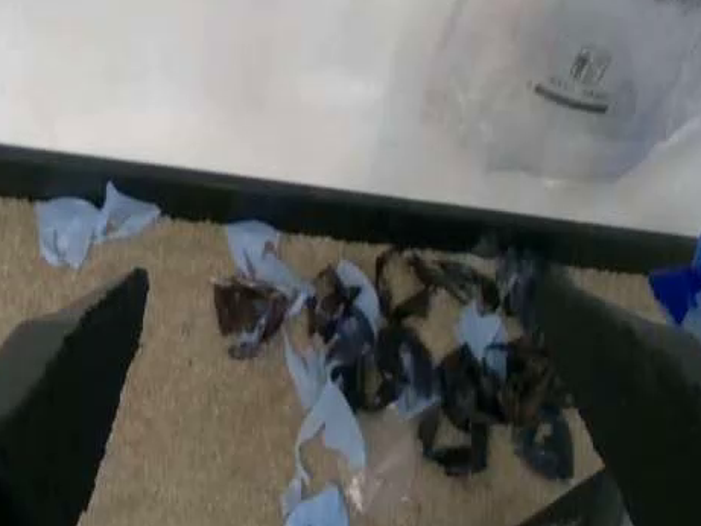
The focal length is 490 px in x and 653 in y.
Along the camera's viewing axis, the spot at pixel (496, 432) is 451 mm out.
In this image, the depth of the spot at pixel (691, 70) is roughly 286 mm.
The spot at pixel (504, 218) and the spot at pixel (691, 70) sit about 214 mm from each other.
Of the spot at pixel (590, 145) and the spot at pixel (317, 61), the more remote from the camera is the spot at pixel (317, 61).
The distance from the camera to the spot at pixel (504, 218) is 492 mm.
